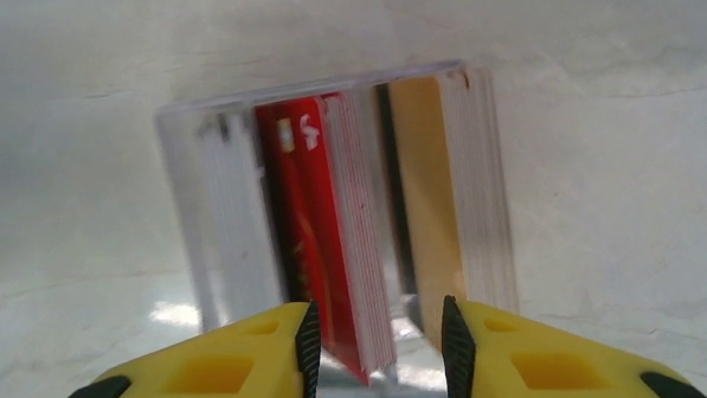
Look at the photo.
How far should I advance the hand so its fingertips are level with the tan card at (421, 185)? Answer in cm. Estimated 4.3 cm.
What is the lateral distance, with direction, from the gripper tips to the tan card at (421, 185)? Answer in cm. Roughly 1.1 cm to the right.
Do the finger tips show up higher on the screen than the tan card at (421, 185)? No.
